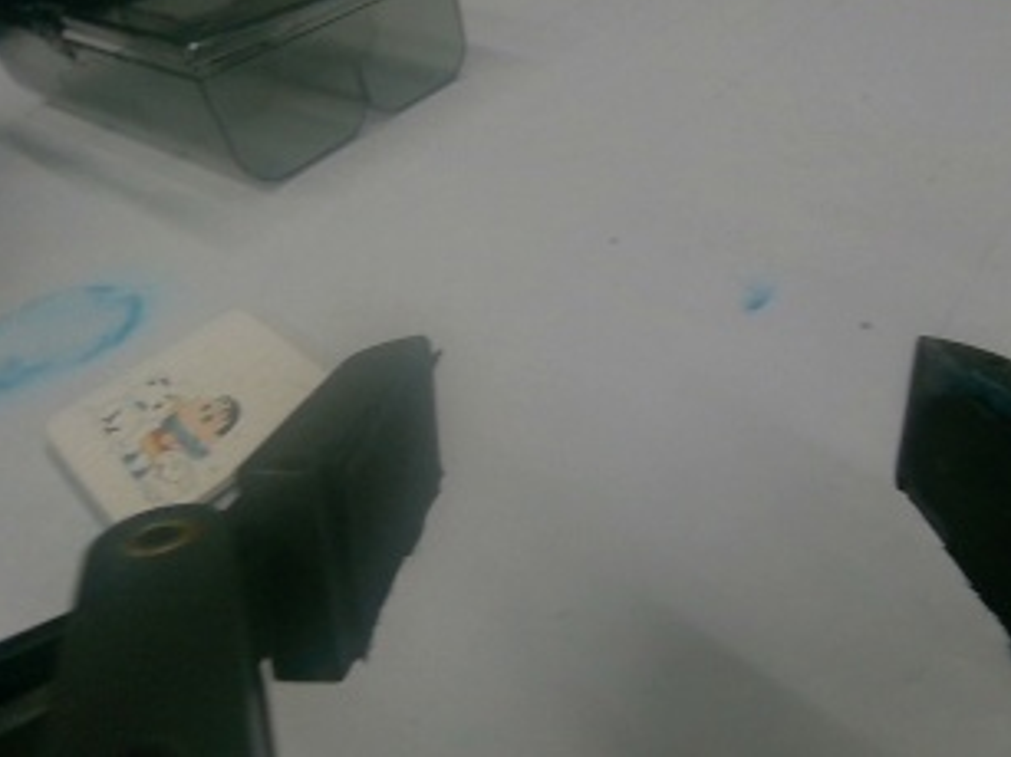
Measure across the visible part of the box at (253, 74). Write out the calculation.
Actual size ≈ 21.0 cm
Endpoints: (11, 74), (456, 74)
Size in the image = 456 - 11 = 445 px
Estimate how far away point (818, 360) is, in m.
0.181
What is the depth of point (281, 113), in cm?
25.4
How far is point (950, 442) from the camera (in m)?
0.082
